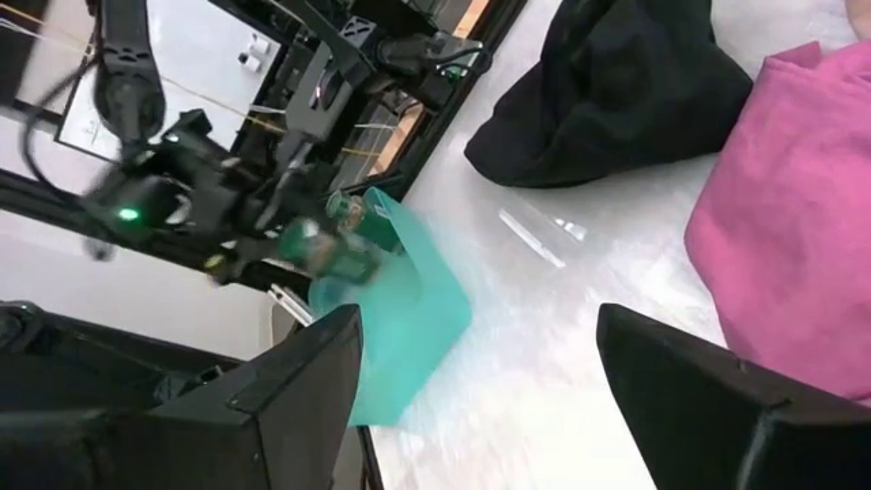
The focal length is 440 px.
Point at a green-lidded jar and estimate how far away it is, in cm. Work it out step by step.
Location: (328, 256)
Opposite edges: (280, 236), (376, 272)
Size in pixels = sqrt((376 - 280)^2 + (272 - 236)^2) = 103 px
Real size: about 10.7 cm
Distance = focal length * real size / size in pixels = 440 * 10.7 / 103 = 45.7 cm
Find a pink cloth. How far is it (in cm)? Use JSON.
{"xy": [779, 232], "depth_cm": 21.6}
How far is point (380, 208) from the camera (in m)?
0.567
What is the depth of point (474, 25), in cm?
66.4
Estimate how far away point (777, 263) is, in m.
0.209
